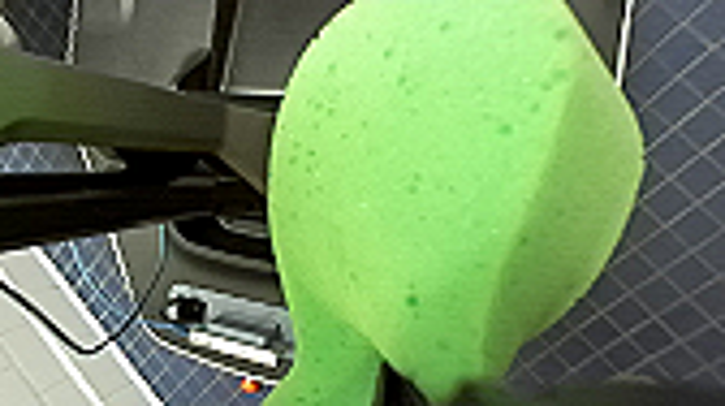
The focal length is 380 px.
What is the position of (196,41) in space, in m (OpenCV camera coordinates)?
(-0.179, -0.190, 0.431)

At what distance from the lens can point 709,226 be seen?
557 millimetres

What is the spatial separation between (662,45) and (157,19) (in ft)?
2.24

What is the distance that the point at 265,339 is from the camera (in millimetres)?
401

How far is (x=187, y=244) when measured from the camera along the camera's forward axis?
41.0 centimetres

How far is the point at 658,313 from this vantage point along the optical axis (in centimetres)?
59.6

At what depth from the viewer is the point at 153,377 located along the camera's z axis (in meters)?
0.92

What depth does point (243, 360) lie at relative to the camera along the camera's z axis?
1.408 ft

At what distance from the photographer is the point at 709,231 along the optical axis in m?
0.56

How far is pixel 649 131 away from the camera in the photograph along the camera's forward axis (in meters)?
0.56

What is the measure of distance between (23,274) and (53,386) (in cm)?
29.9

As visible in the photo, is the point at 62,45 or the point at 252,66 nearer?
the point at 252,66

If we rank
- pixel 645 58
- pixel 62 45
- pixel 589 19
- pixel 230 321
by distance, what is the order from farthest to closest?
pixel 62 45
pixel 645 58
pixel 230 321
pixel 589 19

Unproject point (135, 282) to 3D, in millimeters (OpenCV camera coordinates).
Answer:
(-263, 93, 456)

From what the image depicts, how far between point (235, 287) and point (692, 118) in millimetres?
672

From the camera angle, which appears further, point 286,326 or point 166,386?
point 166,386

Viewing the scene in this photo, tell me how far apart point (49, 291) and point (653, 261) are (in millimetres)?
1325

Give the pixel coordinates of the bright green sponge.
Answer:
(455,196)
